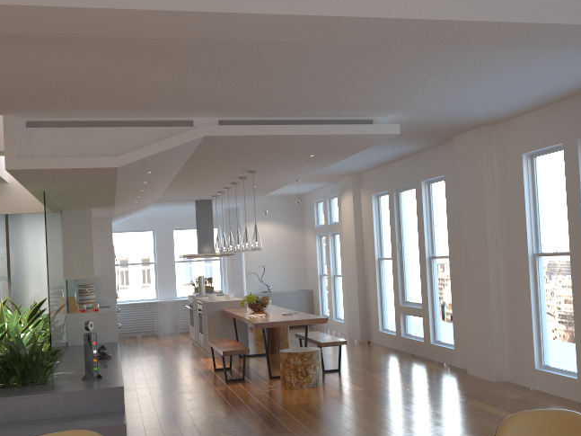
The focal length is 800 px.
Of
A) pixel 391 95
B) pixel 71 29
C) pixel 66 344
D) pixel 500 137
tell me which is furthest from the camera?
pixel 66 344

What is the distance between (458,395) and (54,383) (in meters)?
3.86

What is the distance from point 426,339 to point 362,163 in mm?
2643

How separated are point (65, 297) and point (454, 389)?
588cm

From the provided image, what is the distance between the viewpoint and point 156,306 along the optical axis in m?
16.5

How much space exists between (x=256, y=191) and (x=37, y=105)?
698cm

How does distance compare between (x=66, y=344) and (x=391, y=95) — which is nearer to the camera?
(x=391, y=95)

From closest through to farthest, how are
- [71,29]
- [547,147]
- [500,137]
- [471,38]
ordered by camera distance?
[71,29] < [471,38] < [547,147] < [500,137]

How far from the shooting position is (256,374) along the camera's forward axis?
32.6 feet

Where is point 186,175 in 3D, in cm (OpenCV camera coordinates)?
(-130, -53, 1013)

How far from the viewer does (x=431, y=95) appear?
6.54 meters

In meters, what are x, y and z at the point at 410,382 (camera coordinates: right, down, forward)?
(1.31, 1.79, 8.58)

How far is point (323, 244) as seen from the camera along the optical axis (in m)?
15.8

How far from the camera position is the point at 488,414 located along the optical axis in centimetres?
668

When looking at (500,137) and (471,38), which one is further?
(500,137)

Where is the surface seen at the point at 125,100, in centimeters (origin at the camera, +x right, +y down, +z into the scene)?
(-126, -90, 622)

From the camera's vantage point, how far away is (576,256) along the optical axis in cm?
690

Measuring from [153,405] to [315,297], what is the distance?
26.8ft

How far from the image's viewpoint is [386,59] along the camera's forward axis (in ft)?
17.2

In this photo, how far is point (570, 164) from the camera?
6.95 metres

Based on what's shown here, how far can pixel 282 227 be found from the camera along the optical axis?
16.7 meters

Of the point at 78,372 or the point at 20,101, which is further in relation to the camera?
the point at 78,372

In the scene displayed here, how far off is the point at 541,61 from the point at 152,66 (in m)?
2.65
